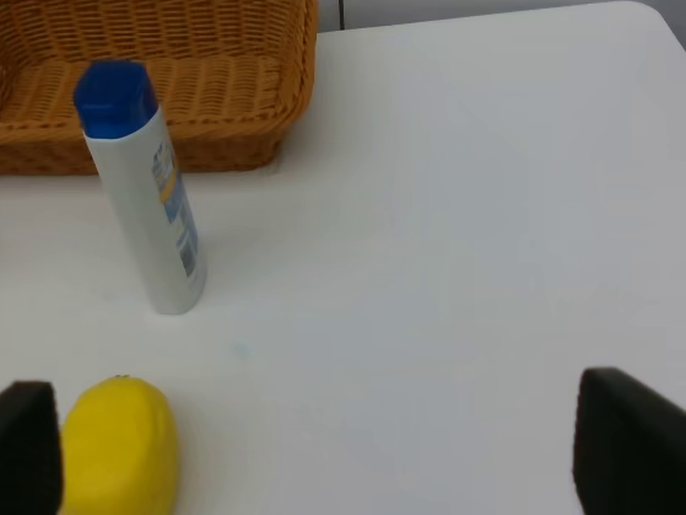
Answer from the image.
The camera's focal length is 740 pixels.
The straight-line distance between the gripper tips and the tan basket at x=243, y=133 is 38.9 cm.
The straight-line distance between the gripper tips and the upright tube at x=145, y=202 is 29.2 cm.
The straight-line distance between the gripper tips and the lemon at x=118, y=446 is 26.4 cm.
